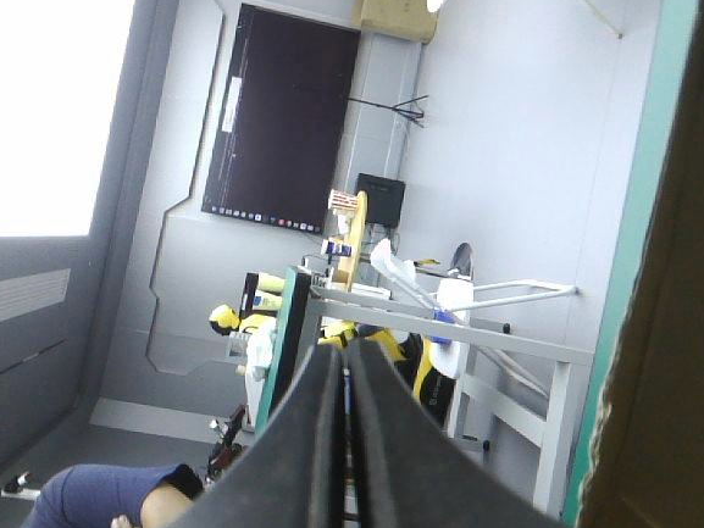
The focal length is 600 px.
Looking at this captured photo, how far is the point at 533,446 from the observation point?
2.635 meters

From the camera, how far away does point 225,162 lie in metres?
6.453

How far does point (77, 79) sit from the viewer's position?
15.486 feet

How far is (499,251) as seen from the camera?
341.6 centimetres

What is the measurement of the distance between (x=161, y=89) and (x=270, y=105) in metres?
1.278

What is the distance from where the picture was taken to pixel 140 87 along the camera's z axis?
6522 millimetres

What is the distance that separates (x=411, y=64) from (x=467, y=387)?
167.79 inches

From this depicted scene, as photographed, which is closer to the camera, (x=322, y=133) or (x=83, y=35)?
(x=83, y=35)

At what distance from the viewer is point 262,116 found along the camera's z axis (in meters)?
6.460

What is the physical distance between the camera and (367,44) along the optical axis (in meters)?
6.462

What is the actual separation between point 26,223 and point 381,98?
12.161 feet

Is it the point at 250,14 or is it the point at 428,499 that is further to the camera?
the point at 250,14

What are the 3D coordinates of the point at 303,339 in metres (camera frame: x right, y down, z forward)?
(-0.149, 0.230, 1.852)

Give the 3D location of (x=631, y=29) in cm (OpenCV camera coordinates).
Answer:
(111.0, -93.5, 240.2)

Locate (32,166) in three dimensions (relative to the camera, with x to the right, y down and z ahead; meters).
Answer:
(-2.309, -0.707, 4.308)

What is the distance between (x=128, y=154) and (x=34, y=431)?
2916 millimetres

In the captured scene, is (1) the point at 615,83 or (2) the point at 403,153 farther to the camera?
(2) the point at 403,153

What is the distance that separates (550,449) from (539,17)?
96.07 inches

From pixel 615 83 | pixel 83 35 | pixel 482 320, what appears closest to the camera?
pixel 615 83

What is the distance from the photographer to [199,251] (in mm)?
6497

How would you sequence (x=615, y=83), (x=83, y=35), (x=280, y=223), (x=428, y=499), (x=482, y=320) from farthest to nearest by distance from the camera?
(x=280, y=223), (x=83, y=35), (x=482, y=320), (x=615, y=83), (x=428, y=499)

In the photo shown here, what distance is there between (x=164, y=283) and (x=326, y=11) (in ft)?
11.434

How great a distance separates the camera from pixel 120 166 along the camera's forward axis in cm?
632.9
